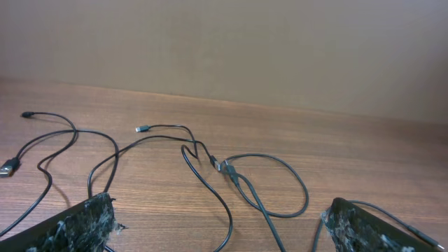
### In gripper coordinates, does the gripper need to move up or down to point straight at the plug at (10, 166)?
Down.

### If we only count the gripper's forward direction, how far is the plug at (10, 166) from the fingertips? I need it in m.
0.181 metres.

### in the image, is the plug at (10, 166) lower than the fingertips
No.

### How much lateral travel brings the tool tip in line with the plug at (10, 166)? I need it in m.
0.293 metres left.

